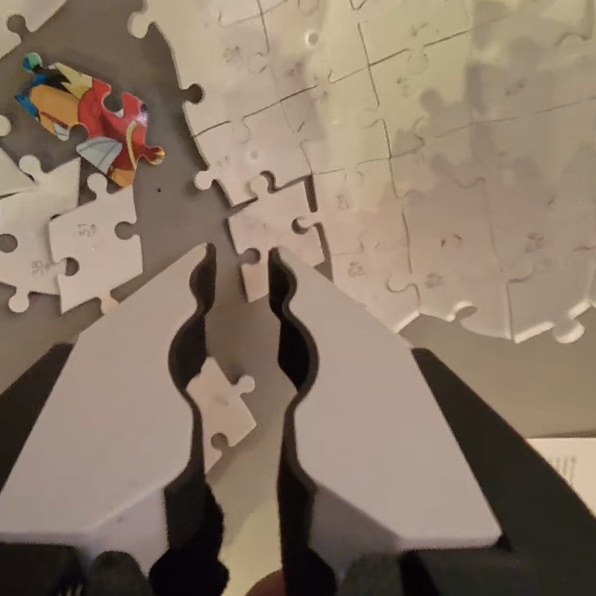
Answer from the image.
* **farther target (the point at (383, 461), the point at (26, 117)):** the point at (26, 117)
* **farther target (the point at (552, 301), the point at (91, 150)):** the point at (91, 150)
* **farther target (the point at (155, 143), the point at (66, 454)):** the point at (155, 143)
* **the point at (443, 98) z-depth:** 14.0 centimeters
